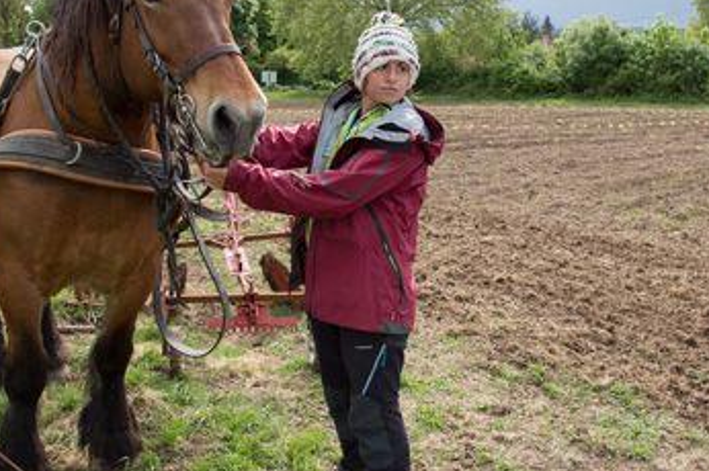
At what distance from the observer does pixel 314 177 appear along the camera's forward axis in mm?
2687

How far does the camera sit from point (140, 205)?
3.09 metres

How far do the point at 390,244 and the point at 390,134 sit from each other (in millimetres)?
405

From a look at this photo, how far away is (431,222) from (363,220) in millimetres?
6068

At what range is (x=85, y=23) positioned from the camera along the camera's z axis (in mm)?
2817

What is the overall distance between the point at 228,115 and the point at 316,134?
98cm

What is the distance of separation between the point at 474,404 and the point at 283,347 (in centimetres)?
134

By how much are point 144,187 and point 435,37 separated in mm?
36388

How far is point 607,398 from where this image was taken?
4.37 meters

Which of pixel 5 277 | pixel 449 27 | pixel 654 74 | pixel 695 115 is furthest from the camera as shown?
pixel 449 27

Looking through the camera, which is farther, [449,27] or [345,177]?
[449,27]

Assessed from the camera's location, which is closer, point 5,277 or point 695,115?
point 5,277

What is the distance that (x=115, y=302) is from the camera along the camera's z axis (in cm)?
344

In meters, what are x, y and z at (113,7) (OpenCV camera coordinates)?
(-0.83, -0.79, 2.69)

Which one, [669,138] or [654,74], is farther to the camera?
[654,74]

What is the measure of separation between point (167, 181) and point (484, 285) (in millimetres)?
3882

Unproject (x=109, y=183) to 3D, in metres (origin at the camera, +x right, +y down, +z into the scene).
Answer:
(-0.89, -0.19, 2.91)

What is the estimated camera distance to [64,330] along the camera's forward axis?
187 inches

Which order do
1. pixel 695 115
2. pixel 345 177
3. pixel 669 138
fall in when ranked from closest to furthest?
pixel 345 177 → pixel 669 138 → pixel 695 115

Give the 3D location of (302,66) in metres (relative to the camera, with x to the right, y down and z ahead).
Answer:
(-2.69, -8.75, 40.21)

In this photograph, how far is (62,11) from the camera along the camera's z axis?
2949mm

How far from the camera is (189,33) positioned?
7.89 ft

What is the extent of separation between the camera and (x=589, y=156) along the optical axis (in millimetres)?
14048
